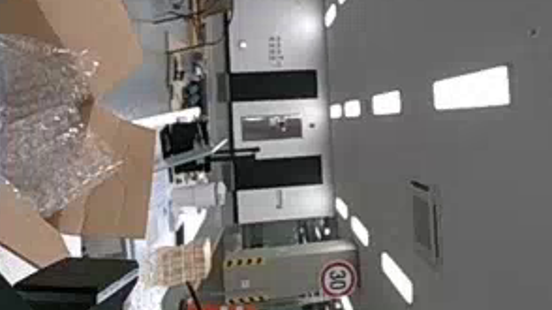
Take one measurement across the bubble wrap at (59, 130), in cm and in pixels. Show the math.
Physical size ≈ 13.4 cm
Edge pixels: (59, 49), (59, 209)
Apparent size = 209 - 49 = 160 px
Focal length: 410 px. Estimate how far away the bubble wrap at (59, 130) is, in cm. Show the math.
Depth = focal length × physical size / apparent size = 410 × 13.4 / 160 = 34.3 cm
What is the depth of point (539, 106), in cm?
247.3
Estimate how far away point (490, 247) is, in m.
3.132
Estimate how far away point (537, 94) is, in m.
2.494
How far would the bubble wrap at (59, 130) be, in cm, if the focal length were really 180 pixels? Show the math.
Depth = focal length × physical size / apparent size = 180 × 13.4 / 160 = 15.1 cm
